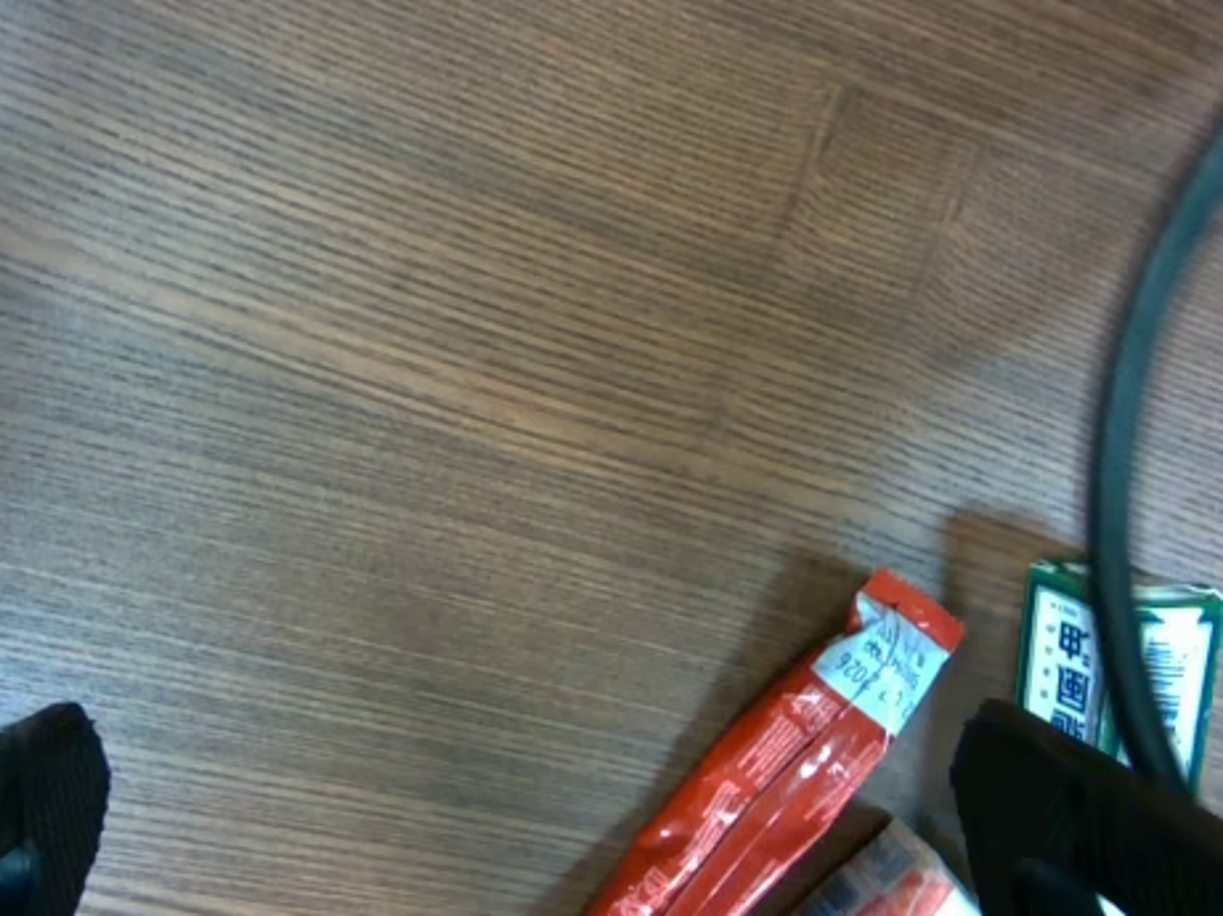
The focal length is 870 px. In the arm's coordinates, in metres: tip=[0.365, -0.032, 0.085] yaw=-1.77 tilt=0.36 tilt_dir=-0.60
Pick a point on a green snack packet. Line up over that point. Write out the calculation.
Green snack packet: pixel (1184, 606)
Spot straight below the gripper: (468, 543)
Gap right in the image ≈ 0.155 m
Gap up in the image ≈ -0.011 m
Image right, in the arm's axes = (cos(yaw), sin(yaw)) = (cos(-1.77), sin(-1.77)) = (-0.198, -0.980)
Image up, in the arm's axes = (-sin(yaw), cos(yaw)) = (0.980, -0.198)
Move = gap right × image right + gap up × image up = 0.155 × (-0.198, -0.980) + (-0.011) × (0.980, -0.198) = (-0.041, -0.150) m
New position = tip + move = (0.365, -0.032) + (-0.041, -0.150) = (0.324, -0.182) m
Length of the move = √((-0.041)² + (-0.150)²) = 0.156 m
Lined up before the move (within 0.02 m)? 0.156 ≥ 0.02, so no
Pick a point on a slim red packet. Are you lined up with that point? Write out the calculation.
Slim red packet: pixel (754, 805)
Spot straight below the gripper: (468, 543)
Gap right in the image ≈ 0.065 m
Gap up in the image ≈ -0.060 m
Image right, in the arm's axes = (cos(yaw), sin(yaw)) = (cos(-1.77), sin(-1.77)) = (-0.198, -0.980)
Image up, in the arm's axes = (-sin(yaw), cos(yaw)) = (0.980, -0.198)
Move = gap right × image right + gap up × image up = 0.065 × (-0.198, -0.980) + (-0.060) × (0.980, -0.198) = (-0.072, -0.052) m
New position = tip + move = (0.365, -0.032) + (-0.072, -0.052) = (0.293, -0.084) m
Length of the move = √((-0.072)² + (-0.052)²) = 0.089 m
Lined up (within 0.02 m)? 0.089 ≥ 0.02, so no
